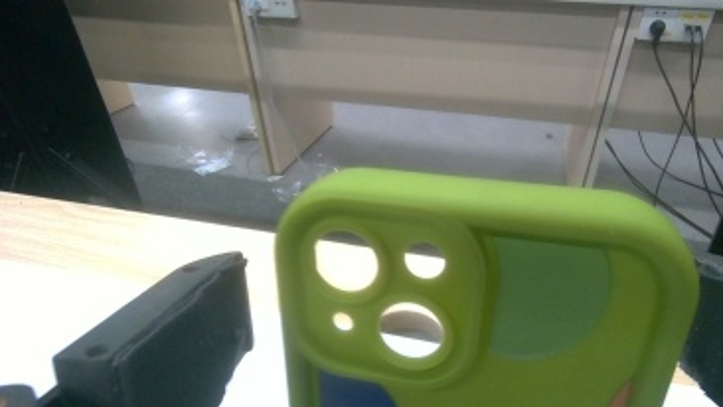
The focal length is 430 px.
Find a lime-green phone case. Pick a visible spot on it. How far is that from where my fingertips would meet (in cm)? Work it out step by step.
Where the fingertips would meet: at (452, 262), depth ~ 11.2 cm
Lime-green phone case: at (554, 396), depth ~ 8.4 cm
Ahead = object depth - fingertip depth = 8.4 - 11.2 = -2.8 cm
Right of the fingertips ~ 1.8 cm
Down from the fingertips ~ 2.5 cm
Distance = sqrt(ahead**2 + right**2 + down**2) = sqrt((-2.8)**2 + 1.8**2 + 2.5**2) = 4.2 cm
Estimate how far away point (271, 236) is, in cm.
35.7
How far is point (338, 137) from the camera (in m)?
2.046
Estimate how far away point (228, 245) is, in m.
0.342
